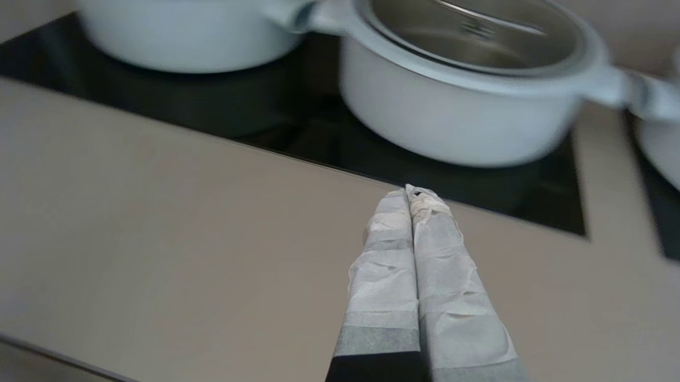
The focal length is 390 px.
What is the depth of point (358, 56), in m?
0.438
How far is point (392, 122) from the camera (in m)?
0.444
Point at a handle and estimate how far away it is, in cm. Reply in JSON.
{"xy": [501, 22], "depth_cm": 54.3}
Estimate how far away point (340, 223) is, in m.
0.381
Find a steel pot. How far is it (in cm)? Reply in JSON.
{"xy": [477, 111], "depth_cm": 39.6}
